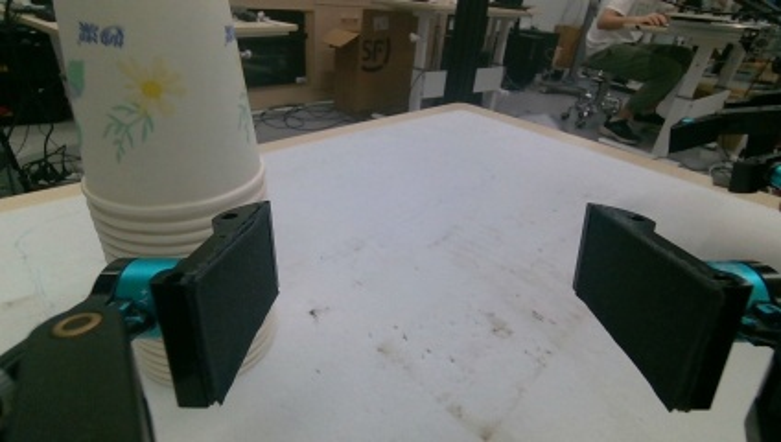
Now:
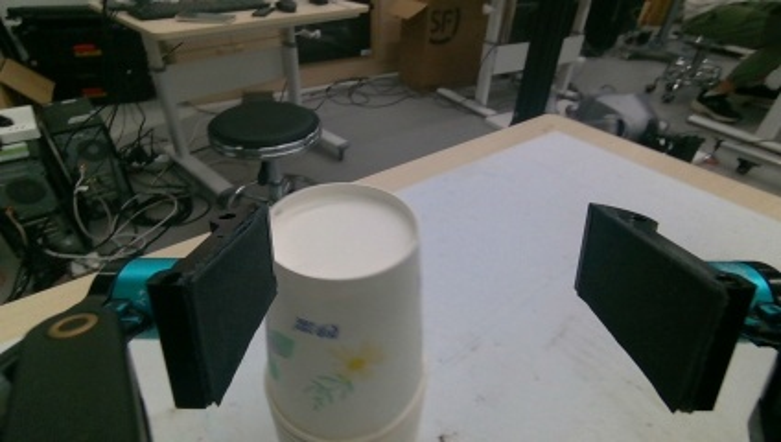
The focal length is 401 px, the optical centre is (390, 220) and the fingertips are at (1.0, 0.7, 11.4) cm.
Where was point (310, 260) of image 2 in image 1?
out of view
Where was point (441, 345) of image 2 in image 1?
[324, 247]
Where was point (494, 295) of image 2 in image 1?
[384, 213]
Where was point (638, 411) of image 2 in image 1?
[508, 287]
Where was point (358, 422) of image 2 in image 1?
[166, 179]
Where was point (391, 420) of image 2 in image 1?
[217, 192]
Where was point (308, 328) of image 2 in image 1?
[92, 35]
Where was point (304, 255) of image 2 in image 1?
out of view
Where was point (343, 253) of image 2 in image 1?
out of view
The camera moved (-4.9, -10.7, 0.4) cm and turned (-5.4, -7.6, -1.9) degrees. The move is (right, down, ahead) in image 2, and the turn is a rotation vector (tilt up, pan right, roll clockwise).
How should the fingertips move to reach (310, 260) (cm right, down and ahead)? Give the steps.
Match in image 1: out of view, so can't triangulate
Depth ~ 12.1 cm
Right of the camera = (x - centre x) * depth / focal length = (310 - 390) * 12.1 / 401 = -2.4 cm
Down from the camera = (y - centre y) * depth / focal length = (260 - 220) * 12.1 / 401 = 1.2 cm
From the fingertips = (right, down, depth) - fingertips = (-2.4, 1.2, 12.1) - (1.0, 0.7, 11.4) = (-3.4, 0.5, 0.7) cm
Between the fingers? maybe
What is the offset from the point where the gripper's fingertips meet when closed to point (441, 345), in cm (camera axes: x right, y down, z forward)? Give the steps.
Match in image 1: (324, 247)
Lens distortion: small
With the camera's turn undone = (324, 247) rotated by (5.4, 7.6, 1.9) degrees = (378, 208)
Shift in y = 208 - 345 = -137 px
Pixels from centre = 208 - 220 = -12 px
Depth = (focal length * move down - pixels from centre * move ahead) / shift = (401 * (-10.7) - (-12) * 0.4) / (-137) = (-4290.7 - (-4.8)) / (-137) = -4285.9 / (-137) = 31.3 cm
Right of the camera = (x - centre x) * depth / focal length = (441 - 390) * 31.3 / 401 = 4.0 cm
Down from the camera = (y - centre y) * depth / focal length = (345 - 220) * 31.3 / 401 = 9.8 cm
From the fingertips = (right, down, depth) - fingertips = (4.0, 9.8, 31.3) - (1.0, 0.7, 11.4) = (3.0, 9.1, 19.9) cm
Between the fingers? no
